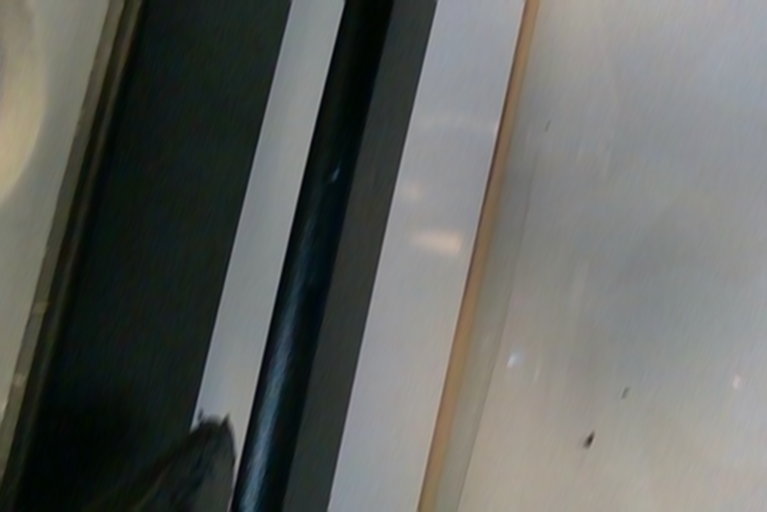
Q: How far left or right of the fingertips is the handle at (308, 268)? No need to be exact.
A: left by 3 cm
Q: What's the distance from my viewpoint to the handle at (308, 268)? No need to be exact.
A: 9 cm
